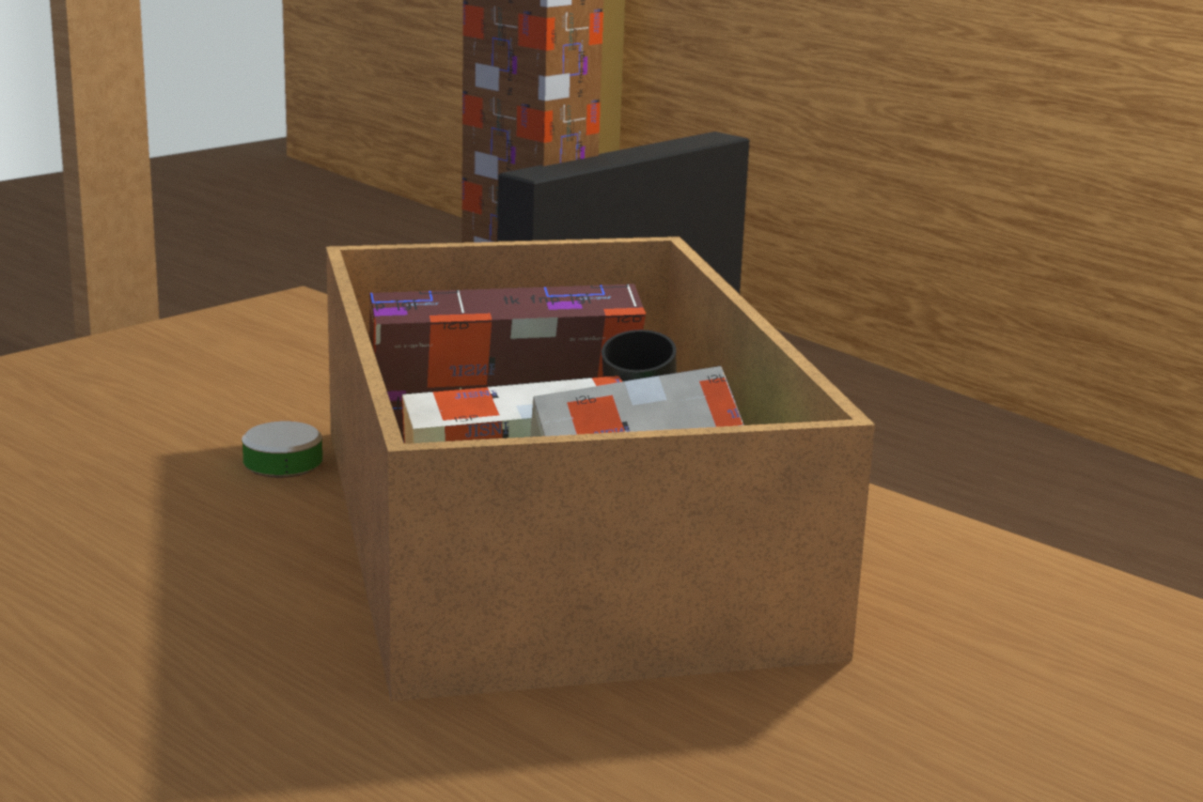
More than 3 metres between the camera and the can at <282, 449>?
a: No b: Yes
a
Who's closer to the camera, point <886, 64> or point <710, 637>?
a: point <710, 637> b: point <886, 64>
a
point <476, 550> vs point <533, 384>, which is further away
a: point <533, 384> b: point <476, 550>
a
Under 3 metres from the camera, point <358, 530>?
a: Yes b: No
a
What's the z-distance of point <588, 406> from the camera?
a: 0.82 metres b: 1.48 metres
b
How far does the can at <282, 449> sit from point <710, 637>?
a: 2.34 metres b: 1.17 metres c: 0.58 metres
c
